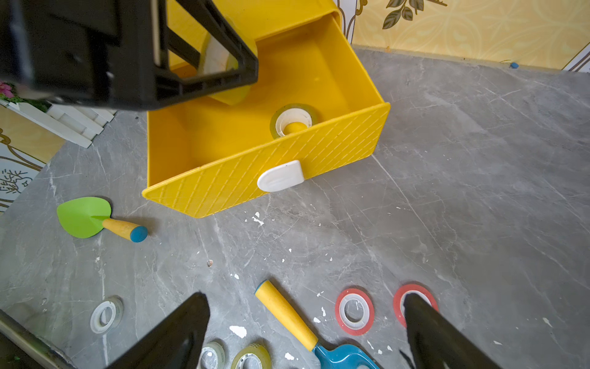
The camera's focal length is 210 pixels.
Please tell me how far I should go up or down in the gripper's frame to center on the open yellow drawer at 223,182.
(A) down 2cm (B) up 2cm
(B) up 2cm

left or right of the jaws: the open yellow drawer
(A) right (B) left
(B) left

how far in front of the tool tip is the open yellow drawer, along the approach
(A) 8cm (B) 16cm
(A) 8cm

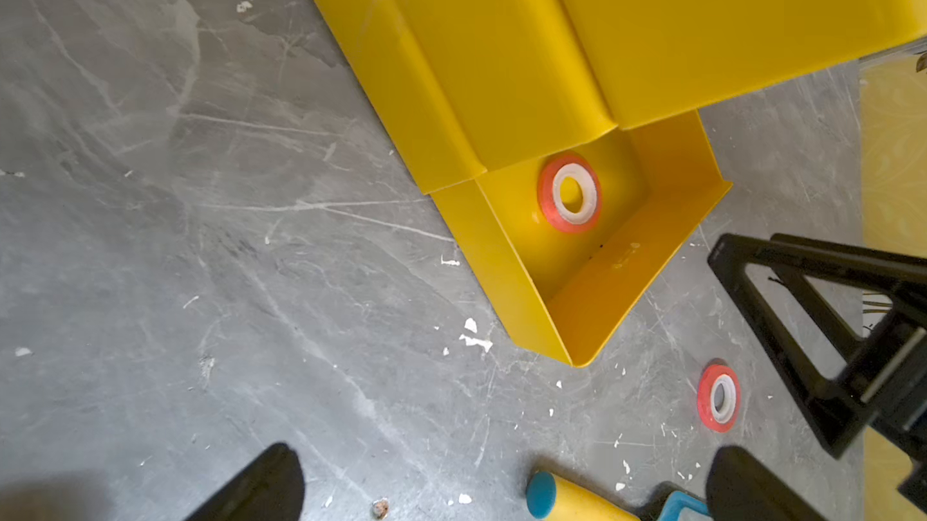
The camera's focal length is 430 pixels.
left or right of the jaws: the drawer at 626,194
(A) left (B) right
(B) right

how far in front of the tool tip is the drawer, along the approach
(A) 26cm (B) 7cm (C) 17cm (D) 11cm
(A) 26cm

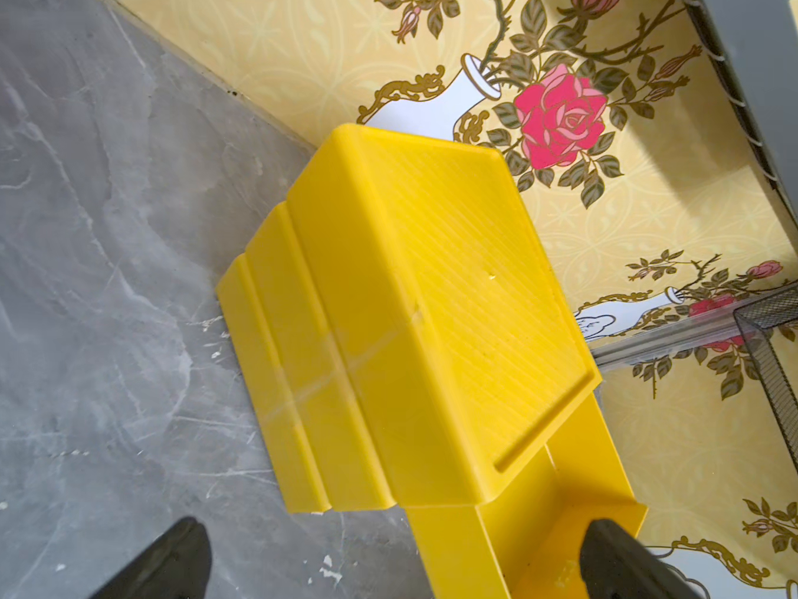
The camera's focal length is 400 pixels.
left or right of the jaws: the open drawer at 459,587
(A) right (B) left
(A) right

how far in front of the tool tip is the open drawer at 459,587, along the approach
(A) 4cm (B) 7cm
(B) 7cm

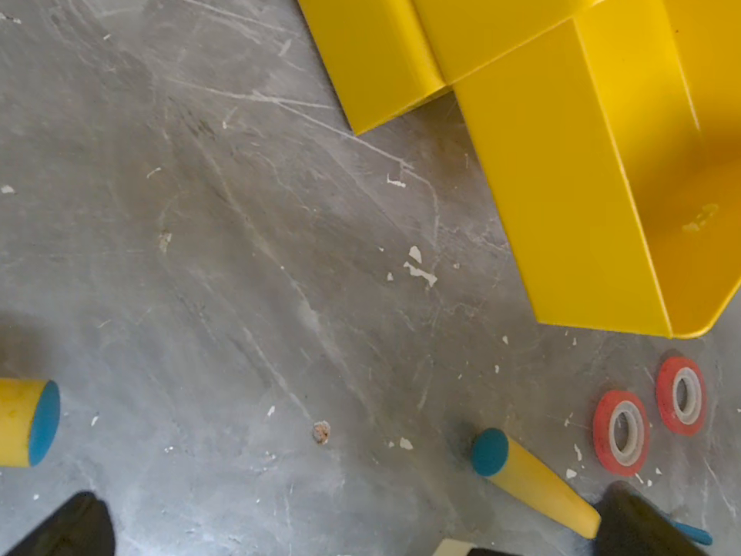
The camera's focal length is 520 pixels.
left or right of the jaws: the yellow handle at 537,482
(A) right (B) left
(A) right

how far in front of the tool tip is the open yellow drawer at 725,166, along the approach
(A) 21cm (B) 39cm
(A) 21cm

